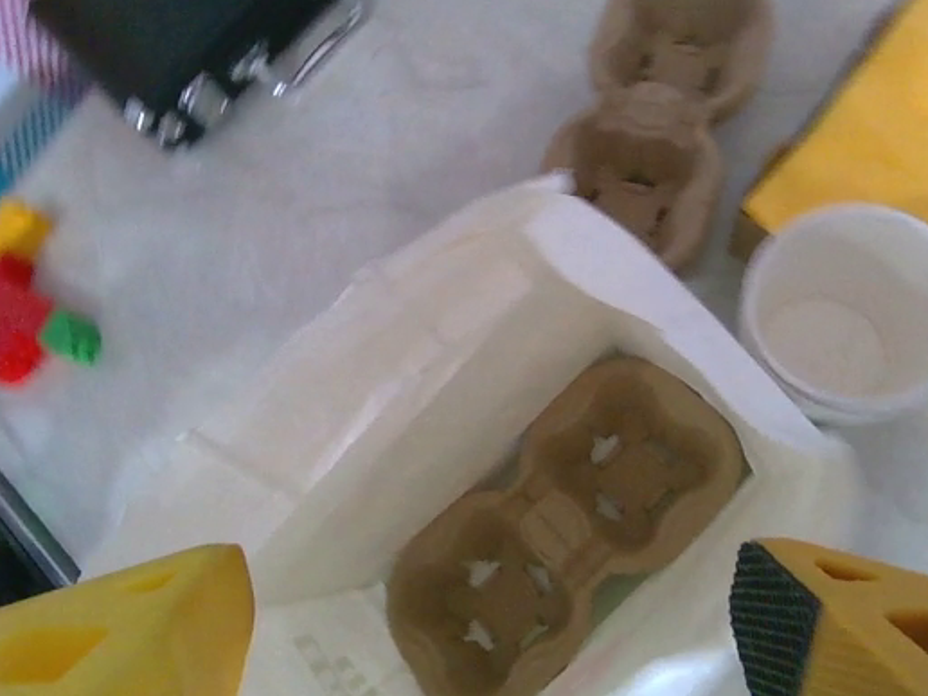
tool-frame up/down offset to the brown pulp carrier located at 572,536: 7.9 inches down
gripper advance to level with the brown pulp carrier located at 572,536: 8.5 inches
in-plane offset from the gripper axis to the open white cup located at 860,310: 7.5 inches to the right / 3.4 inches down
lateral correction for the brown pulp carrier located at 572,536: right
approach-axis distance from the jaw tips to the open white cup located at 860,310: 10.2 inches
